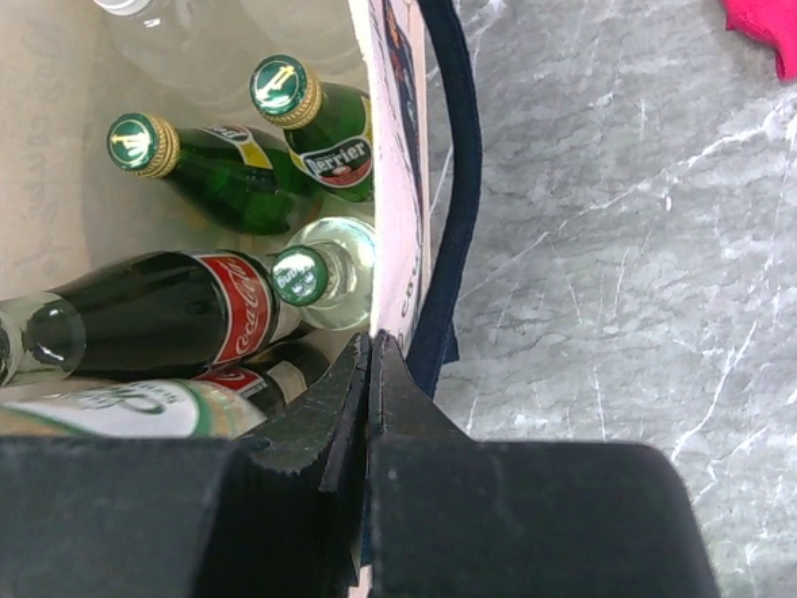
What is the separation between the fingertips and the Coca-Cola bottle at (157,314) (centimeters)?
~11.0 cm.
